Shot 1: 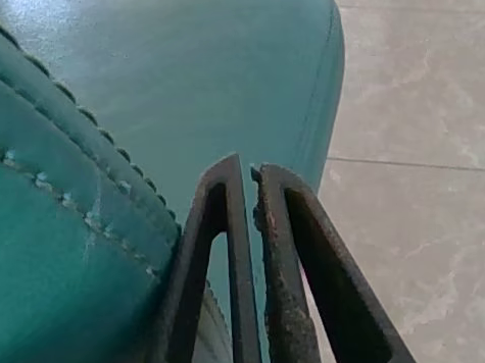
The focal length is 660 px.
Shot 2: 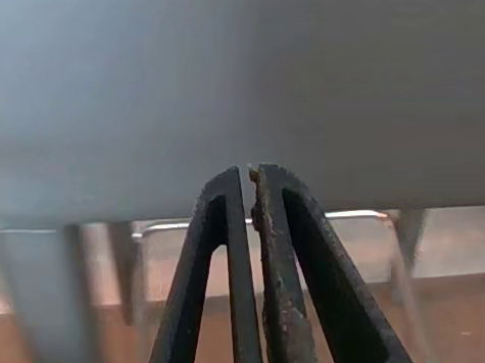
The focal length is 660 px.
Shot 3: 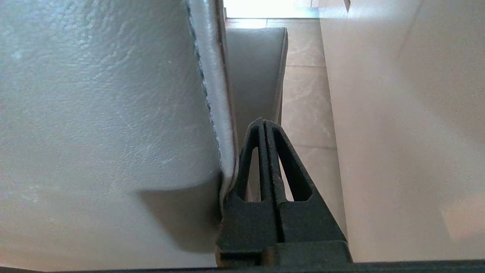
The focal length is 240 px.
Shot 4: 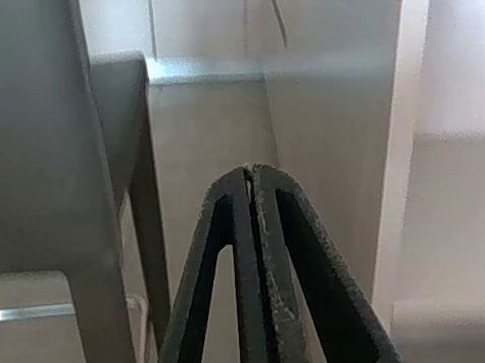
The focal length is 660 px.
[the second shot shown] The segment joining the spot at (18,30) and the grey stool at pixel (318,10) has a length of 118mm.
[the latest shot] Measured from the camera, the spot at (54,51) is 419mm away.
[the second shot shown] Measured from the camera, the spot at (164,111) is 284mm away.
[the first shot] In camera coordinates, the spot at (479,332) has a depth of 951mm.
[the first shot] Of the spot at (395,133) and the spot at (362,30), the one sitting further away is the spot at (362,30).
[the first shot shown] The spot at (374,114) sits 1351mm from the camera.
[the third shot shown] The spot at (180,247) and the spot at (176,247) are 2mm apart.
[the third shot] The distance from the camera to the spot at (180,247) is 113mm.
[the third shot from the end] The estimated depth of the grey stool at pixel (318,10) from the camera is 261mm.
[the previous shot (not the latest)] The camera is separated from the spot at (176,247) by 113mm.
